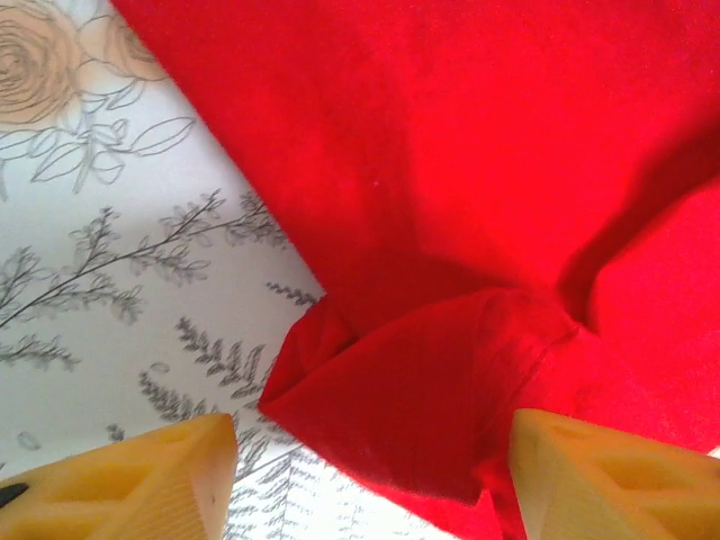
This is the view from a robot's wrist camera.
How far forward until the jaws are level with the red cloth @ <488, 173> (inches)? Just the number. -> 2.7
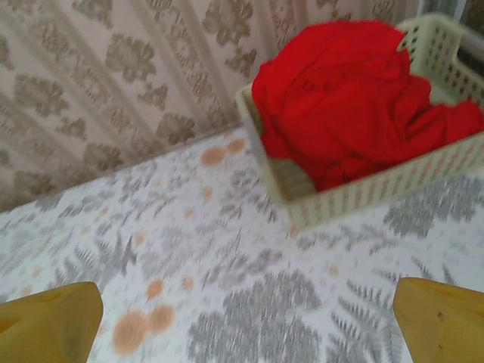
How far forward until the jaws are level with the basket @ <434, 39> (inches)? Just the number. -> 14.1
